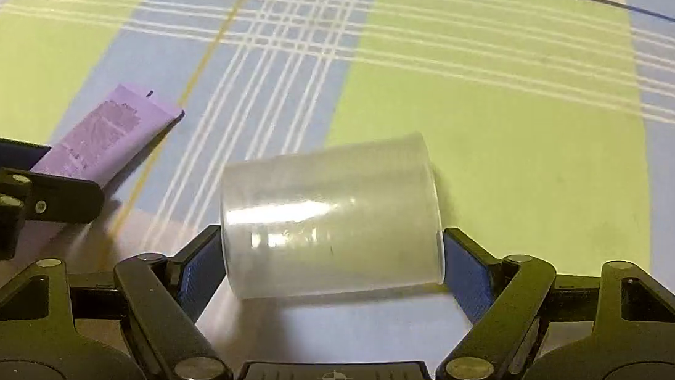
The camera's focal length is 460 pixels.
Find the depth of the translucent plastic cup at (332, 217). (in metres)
Depth: 0.130 metres.
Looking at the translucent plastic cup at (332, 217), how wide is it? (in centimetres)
Maybe 4.5 centimetres.
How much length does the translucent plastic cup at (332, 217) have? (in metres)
Estimated 0.064 metres.
